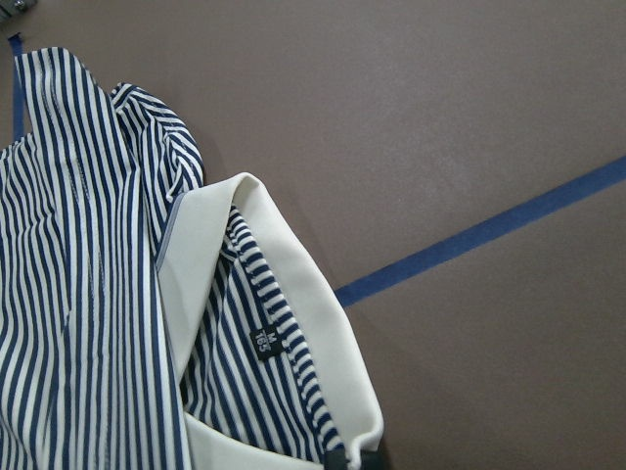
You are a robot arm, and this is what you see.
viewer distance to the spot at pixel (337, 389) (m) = 0.186
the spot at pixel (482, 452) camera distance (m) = 0.174
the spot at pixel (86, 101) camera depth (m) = 0.282
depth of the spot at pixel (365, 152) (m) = 0.246
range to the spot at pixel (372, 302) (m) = 0.211
